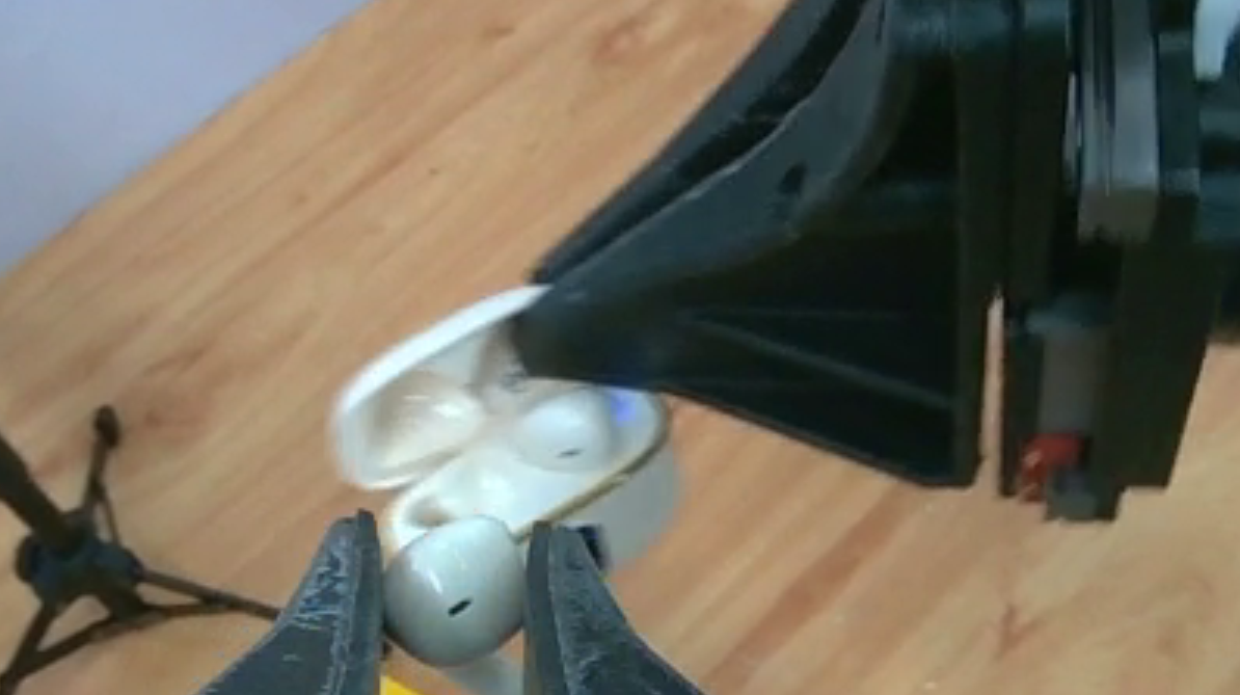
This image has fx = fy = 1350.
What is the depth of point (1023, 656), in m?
0.484
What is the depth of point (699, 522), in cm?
54.5
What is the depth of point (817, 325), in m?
0.202
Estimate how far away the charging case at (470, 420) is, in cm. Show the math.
Physical size ≈ 5.7 cm
Edge pixels: (335, 413), (668, 432)
Size in the image = √((668 − 335)² + (432 − 413)²) = 334 px
Depth = focal length × physical size ÷ size in the image = 1350 × 5.7 ÷ 334 = 23.0 cm
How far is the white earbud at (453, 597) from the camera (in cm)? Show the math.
Physical size ≈ 1.5 cm
Edge pixels: (453, 522), (453, 665)
Size in the image = 665 − 522 = 143 px
Depth = focal length × physical size ÷ size in the image = 1350 × 1.5 ÷ 143 = 14.2 cm
